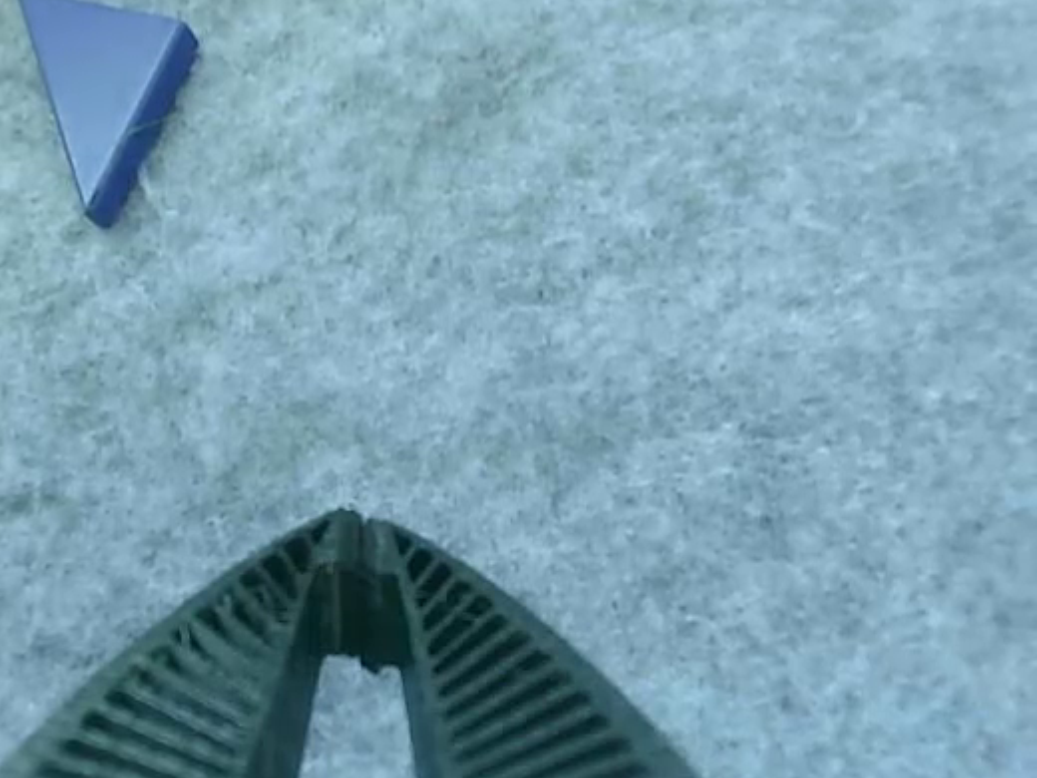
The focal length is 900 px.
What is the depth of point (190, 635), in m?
0.10
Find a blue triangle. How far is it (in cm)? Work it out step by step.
Pixel: (112, 62)
Opposite edges: (55, 110), (190, 67)
Span in the image = sqrt((190 - 55)^2 + (110 - 67)^2) = 142 px
True span ≈ 3.0 cm
Depth = focal length * true span / span in the image = 900 * 3.0 / 142 = 19.0 cm
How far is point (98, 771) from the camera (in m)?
0.08
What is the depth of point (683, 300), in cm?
15.7
